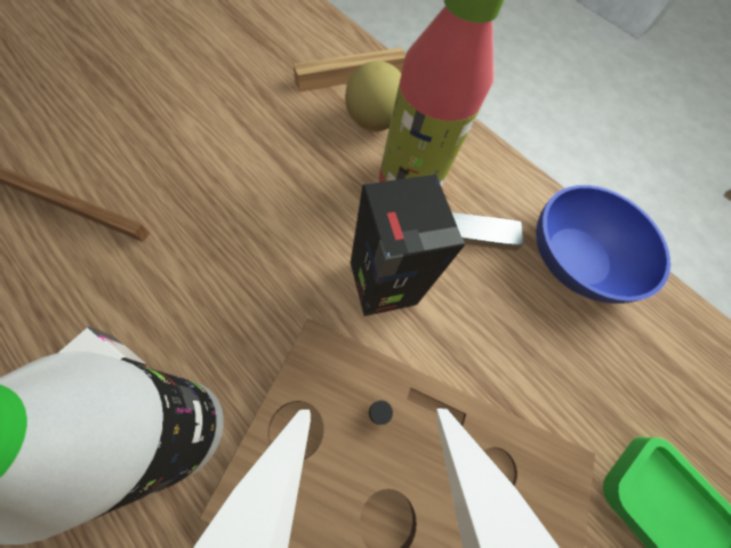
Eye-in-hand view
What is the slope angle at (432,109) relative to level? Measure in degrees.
90 deg
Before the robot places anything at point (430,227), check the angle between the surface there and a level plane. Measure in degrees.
0 deg
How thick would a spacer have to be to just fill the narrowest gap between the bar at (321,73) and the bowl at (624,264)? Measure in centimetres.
20.8 cm
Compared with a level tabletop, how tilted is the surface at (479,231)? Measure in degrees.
0 deg
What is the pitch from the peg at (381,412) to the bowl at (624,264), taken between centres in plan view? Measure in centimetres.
22.0 cm
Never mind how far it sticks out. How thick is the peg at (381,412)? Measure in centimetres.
1.4 cm
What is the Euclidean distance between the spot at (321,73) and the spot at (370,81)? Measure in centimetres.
7.9 cm
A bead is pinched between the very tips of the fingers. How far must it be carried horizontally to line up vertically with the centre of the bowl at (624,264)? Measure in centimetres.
23.5 cm
